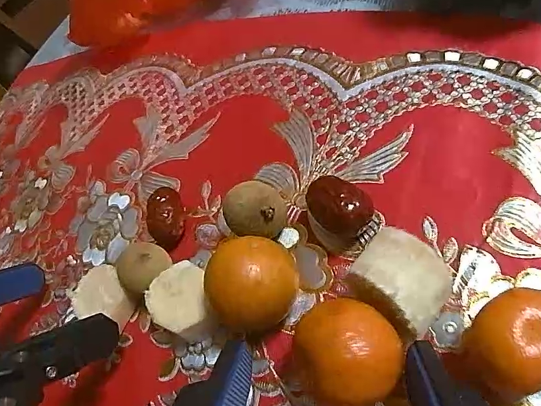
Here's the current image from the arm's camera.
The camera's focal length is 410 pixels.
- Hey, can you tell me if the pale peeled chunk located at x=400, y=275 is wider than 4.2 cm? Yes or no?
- No
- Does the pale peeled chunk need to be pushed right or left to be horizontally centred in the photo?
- Left
